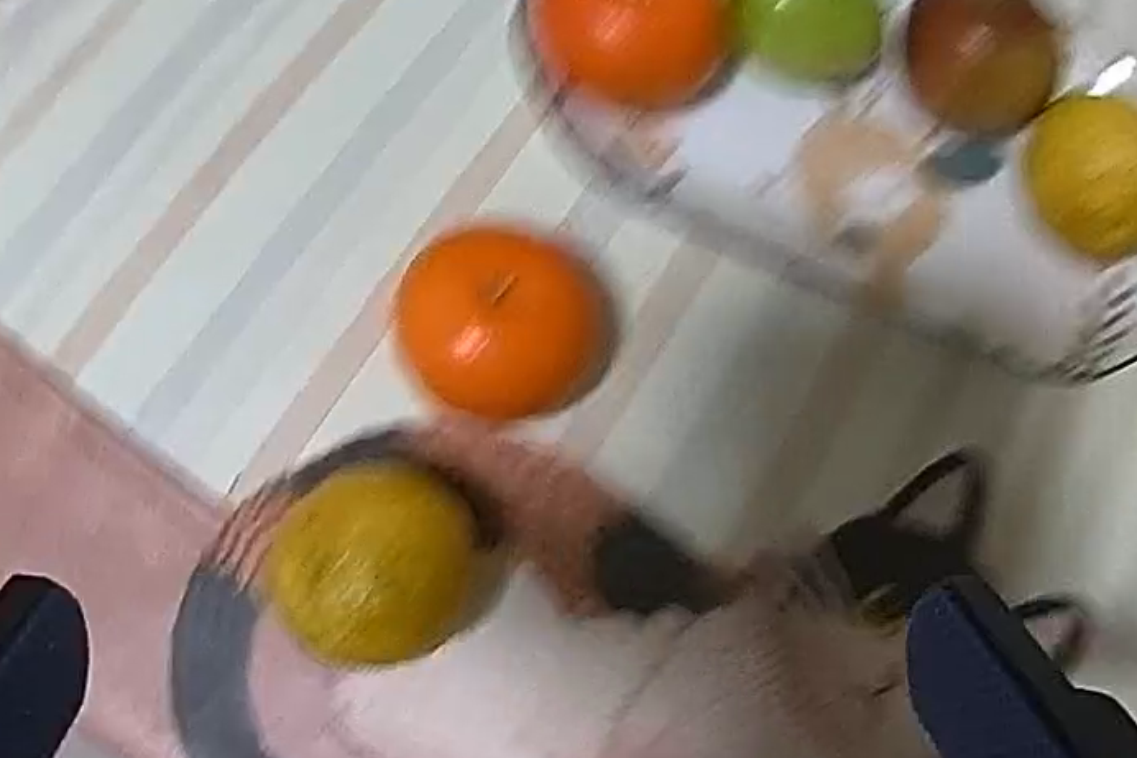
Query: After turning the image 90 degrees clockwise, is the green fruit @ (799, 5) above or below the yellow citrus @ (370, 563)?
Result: below
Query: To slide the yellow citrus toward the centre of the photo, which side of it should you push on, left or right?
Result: left
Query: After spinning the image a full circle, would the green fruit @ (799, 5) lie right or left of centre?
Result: right
